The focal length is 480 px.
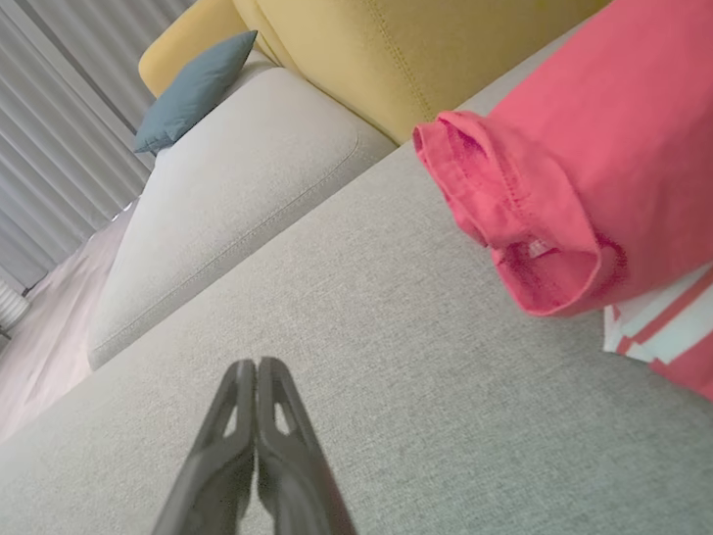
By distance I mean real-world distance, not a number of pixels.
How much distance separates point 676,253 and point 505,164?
0.191ft

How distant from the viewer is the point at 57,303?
2.618m

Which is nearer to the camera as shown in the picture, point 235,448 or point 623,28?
point 235,448

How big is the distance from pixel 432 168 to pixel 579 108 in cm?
6.1

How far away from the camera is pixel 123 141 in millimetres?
3436

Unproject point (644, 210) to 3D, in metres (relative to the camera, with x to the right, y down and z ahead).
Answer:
(0.081, -0.015, 0.159)

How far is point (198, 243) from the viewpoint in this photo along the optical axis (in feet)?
2.197

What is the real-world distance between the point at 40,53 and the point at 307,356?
150.25 inches

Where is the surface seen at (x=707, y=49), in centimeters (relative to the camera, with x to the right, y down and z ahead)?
(10.3, -6.4, 17.2)

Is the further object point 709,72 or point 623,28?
point 623,28

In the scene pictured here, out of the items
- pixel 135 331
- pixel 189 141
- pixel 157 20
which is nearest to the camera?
pixel 135 331

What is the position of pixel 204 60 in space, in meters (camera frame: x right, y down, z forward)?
(-0.541, -0.737, 1.748)

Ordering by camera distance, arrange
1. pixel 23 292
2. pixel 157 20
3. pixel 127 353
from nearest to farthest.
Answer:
pixel 127 353 < pixel 157 20 < pixel 23 292

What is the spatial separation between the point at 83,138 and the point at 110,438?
12.144ft

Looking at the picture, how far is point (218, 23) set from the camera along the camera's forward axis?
255.0 cm

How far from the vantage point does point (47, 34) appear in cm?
307.1

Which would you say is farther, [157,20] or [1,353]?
[157,20]

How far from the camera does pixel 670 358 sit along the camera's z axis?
164 millimetres

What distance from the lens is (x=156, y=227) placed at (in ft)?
2.630

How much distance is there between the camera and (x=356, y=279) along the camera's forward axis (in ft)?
1.003

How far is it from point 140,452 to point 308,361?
136mm

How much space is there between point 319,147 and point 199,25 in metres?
2.285

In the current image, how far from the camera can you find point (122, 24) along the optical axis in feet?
10.434
